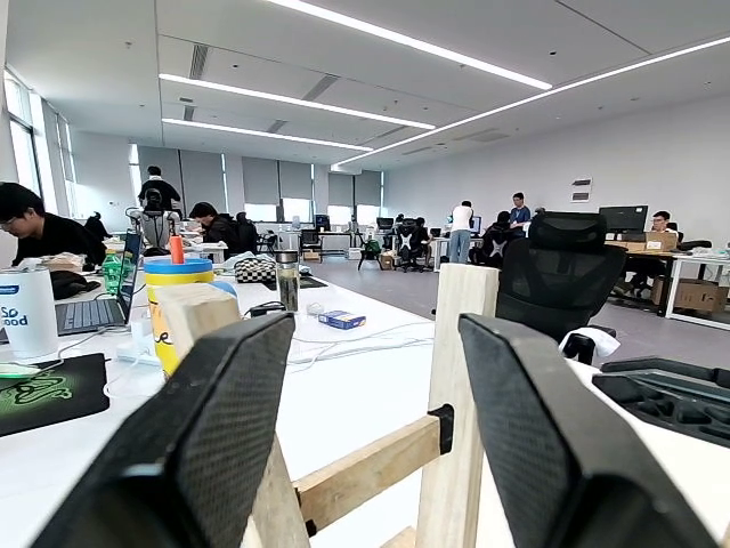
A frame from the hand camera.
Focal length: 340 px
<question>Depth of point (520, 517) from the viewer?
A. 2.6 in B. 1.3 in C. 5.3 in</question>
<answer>A. 2.6 in</answer>
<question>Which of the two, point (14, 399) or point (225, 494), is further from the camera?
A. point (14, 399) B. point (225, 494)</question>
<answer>A. point (14, 399)</answer>
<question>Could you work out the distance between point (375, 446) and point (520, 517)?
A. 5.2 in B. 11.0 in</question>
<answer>A. 5.2 in</answer>
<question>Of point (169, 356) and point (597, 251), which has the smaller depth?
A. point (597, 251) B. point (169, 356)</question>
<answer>B. point (169, 356)</answer>
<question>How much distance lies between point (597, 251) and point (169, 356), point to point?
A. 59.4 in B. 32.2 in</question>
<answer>A. 59.4 in</answer>
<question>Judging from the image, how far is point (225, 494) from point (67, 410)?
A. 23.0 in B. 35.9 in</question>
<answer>A. 23.0 in</answer>
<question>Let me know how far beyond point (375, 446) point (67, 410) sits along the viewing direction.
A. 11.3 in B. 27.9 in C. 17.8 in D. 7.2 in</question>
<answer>A. 11.3 in</answer>
